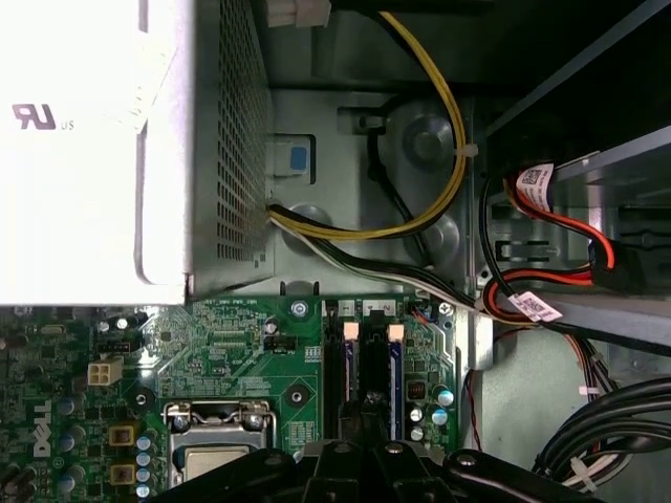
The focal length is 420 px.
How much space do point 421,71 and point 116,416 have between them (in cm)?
22.2

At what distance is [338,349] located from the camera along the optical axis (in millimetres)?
202

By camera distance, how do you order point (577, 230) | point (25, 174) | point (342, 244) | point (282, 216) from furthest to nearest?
point (342, 244)
point (282, 216)
point (577, 230)
point (25, 174)

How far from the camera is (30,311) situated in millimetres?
198

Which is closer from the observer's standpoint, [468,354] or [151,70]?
[151,70]

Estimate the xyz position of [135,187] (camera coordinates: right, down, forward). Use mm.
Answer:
(-31, -11, 64)

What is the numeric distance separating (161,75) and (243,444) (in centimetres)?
18.1

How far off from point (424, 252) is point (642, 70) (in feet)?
0.40

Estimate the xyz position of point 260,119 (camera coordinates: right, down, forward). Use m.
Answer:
(-0.029, -0.052, 0.158)

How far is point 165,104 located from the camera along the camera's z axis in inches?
2.56

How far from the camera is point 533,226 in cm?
22.1

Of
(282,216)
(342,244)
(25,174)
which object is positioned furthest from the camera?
(342,244)

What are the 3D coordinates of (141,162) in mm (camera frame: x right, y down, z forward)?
(-30, -15, 64)

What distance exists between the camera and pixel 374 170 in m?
0.22

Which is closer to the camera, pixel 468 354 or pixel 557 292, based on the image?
pixel 557 292

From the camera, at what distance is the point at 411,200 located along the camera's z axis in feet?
0.73

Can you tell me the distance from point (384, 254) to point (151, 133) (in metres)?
0.17

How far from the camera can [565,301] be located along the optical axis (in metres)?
0.14

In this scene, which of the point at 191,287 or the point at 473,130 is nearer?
the point at 191,287

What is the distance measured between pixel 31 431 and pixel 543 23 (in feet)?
0.93

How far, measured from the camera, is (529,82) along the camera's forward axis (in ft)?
0.67

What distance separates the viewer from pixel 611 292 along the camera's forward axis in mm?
143
